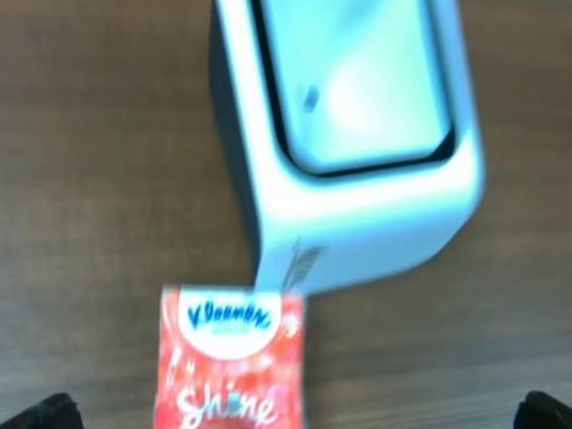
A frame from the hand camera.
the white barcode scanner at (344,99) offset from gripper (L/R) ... 0.6in to the right
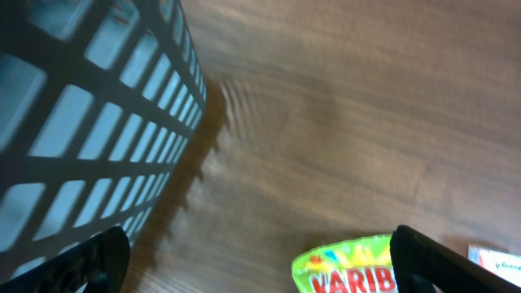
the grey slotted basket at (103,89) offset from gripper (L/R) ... 2.8in to the left
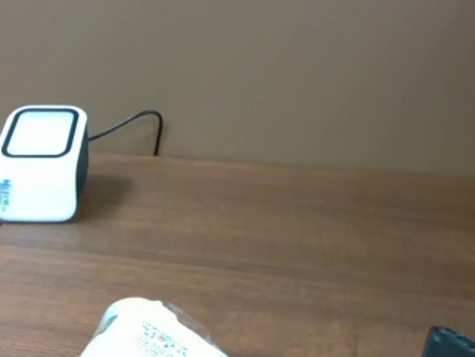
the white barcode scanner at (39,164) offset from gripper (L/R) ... 6.1in to the left
